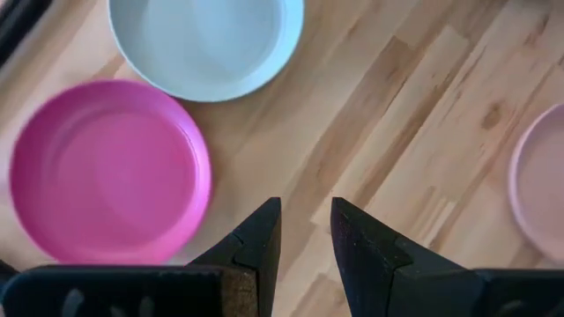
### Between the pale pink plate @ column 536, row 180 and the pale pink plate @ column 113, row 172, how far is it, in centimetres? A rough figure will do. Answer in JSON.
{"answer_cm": 48}

